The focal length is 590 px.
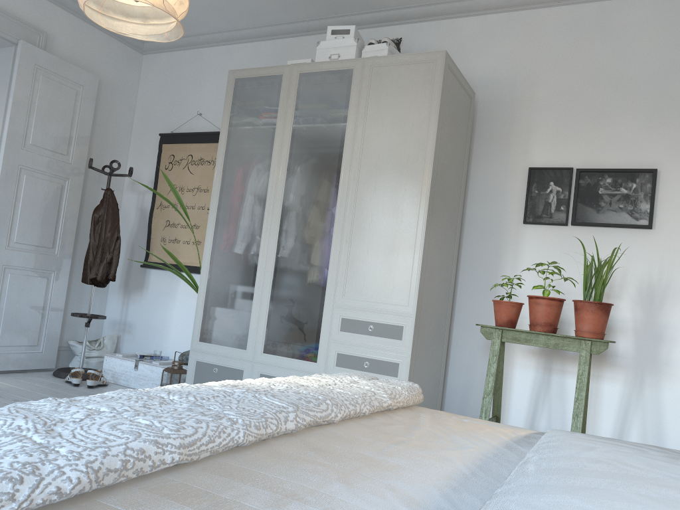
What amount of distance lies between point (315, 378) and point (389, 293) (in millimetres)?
1620

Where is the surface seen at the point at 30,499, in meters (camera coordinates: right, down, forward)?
(-0.30, 0.23, 0.57)

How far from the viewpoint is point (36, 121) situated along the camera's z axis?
427 cm

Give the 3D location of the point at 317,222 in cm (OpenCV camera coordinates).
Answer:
(-23, -44, 598)

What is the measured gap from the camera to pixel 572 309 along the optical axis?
3359 mm

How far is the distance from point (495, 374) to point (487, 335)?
205 mm

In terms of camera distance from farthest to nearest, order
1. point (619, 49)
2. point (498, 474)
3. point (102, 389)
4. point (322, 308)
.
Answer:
point (322, 308) → point (102, 389) → point (619, 49) → point (498, 474)

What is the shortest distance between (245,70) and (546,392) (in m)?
2.65

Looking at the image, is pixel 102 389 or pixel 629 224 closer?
pixel 629 224

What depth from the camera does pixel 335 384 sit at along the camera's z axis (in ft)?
4.66

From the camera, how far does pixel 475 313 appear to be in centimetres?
360

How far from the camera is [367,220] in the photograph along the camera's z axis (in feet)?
10.5

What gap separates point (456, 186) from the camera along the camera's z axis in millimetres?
3456

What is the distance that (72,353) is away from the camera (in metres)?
4.77

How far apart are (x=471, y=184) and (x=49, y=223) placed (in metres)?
3.10

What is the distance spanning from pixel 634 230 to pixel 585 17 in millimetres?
1314

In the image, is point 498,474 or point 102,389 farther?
point 102,389

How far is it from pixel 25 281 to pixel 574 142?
3853 millimetres

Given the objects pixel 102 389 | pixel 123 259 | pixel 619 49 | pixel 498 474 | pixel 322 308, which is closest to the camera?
pixel 498 474

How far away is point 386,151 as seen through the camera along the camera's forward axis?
318 centimetres

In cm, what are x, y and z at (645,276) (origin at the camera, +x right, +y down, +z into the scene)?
(167, 6, 321)

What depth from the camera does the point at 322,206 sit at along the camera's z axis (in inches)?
238

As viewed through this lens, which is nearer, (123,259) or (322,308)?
(123,259)
